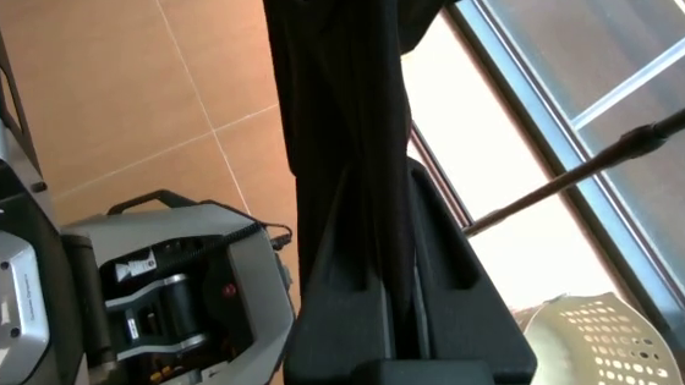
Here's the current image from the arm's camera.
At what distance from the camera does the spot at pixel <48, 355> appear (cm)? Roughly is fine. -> 37 cm.
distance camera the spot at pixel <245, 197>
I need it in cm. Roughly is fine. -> 116 cm.
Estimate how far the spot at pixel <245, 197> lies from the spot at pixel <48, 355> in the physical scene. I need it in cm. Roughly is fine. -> 80 cm.
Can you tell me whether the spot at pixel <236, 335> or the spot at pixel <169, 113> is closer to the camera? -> The spot at pixel <236, 335>.
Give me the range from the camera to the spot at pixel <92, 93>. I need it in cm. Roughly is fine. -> 120 cm.
